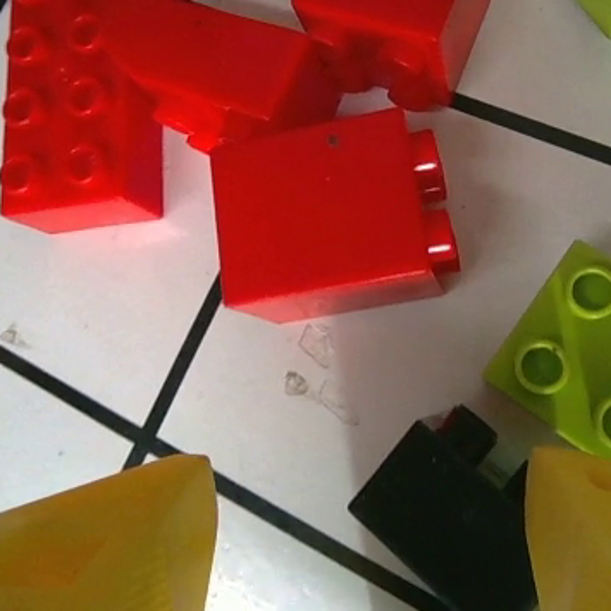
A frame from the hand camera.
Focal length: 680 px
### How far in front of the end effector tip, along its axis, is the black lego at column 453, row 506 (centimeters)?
Around 1 centimeter to go.

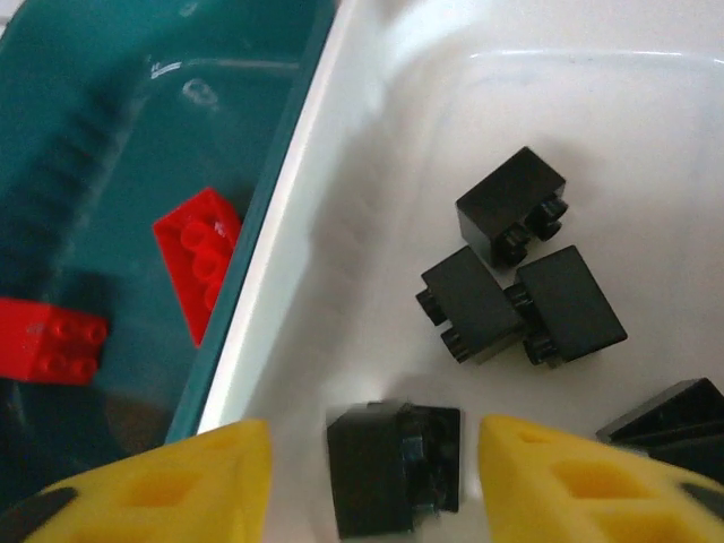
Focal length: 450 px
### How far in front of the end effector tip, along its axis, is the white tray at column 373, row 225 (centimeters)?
Around 11 centimeters to go.

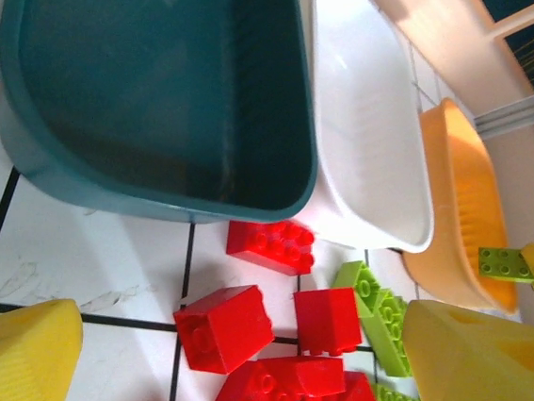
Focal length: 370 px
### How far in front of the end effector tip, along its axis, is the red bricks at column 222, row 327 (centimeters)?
Around 6 centimeters to go.

